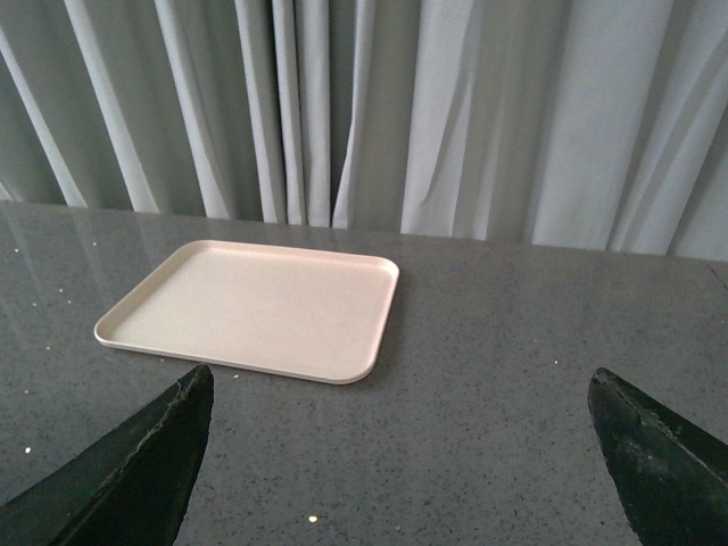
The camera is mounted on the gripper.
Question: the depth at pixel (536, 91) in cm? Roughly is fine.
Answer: 56

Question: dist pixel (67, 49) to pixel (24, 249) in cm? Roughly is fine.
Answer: 30

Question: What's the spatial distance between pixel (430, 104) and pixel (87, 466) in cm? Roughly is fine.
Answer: 56

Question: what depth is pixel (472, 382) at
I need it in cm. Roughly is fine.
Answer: 43

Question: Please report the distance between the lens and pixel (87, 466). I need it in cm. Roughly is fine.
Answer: 7

